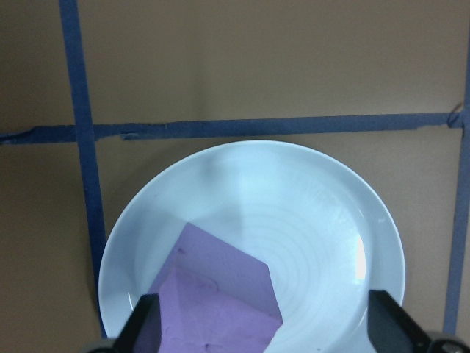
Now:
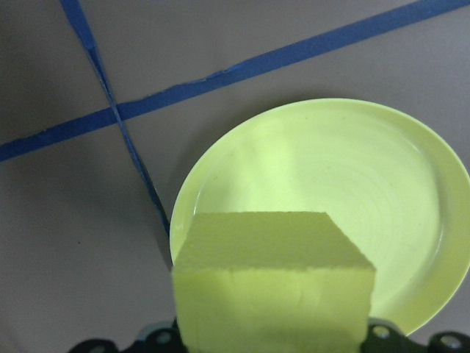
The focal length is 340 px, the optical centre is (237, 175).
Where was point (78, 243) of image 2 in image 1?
out of view
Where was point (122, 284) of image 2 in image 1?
out of view
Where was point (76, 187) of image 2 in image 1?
out of view
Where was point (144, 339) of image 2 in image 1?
on the gripper
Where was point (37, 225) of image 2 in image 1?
out of view
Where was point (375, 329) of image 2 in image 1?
on the gripper
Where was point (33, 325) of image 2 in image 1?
out of view
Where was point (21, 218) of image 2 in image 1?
out of view
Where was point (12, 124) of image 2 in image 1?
out of view
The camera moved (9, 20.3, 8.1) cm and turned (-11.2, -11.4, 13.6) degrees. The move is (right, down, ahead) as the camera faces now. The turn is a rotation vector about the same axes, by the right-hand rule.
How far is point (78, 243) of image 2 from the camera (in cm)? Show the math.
In image 1: out of view, so can't triangulate
Depth ≈ 25.9 cm
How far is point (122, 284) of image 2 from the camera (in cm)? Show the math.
In image 1: out of view, so can't triangulate
Depth ≈ 27.3 cm
